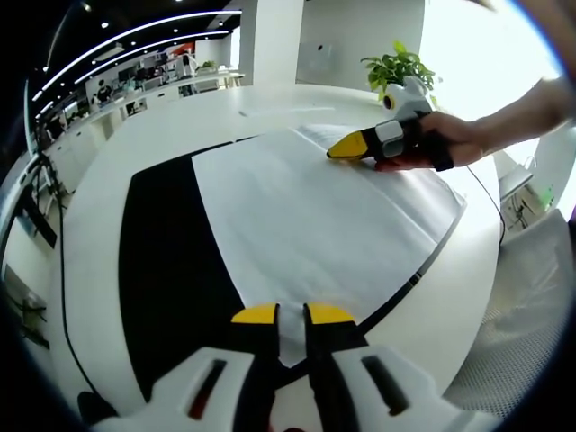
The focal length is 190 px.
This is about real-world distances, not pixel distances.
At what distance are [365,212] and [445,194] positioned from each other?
0.172 metres

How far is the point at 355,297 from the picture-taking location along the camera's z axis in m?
0.127

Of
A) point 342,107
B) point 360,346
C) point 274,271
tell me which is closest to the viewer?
point 360,346

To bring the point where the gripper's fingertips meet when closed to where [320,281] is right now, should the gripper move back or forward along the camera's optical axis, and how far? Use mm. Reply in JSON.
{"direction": "forward", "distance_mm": 20}

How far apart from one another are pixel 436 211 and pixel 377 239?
0.120m

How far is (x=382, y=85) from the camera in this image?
0.622m

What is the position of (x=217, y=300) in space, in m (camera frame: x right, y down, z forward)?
(-0.053, 0.061, 0.120)

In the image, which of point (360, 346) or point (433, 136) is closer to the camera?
point (360, 346)

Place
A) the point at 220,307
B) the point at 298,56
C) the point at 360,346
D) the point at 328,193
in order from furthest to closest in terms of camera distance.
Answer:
the point at 298,56, the point at 328,193, the point at 220,307, the point at 360,346

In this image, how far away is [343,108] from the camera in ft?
1.784

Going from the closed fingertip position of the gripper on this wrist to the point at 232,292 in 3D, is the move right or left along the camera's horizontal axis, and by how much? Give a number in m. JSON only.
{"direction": "left", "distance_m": 0.046}

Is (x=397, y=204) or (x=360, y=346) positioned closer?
(x=360, y=346)

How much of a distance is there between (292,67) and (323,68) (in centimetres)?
56.5

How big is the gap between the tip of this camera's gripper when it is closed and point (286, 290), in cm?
1.6

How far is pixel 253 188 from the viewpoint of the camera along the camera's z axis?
0.677 feet

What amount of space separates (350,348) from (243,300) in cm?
8.4

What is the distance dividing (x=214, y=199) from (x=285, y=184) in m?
0.081

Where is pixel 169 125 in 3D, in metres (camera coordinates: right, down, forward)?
(-0.318, -0.236, 0.381)

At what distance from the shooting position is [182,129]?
35.4 centimetres

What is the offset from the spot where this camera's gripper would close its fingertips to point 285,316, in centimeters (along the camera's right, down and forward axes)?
(-0.7, 1.0, 0.0)

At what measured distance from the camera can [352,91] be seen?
1.024 m

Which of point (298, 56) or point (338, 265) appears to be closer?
point (338, 265)

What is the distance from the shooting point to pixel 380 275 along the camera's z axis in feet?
0.456

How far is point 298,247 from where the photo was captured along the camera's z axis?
0.155 m

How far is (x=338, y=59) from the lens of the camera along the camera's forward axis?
214.5 centimetres

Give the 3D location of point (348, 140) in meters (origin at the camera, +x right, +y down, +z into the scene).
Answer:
(0.070, -0.092, 0.212)

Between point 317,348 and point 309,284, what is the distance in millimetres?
67
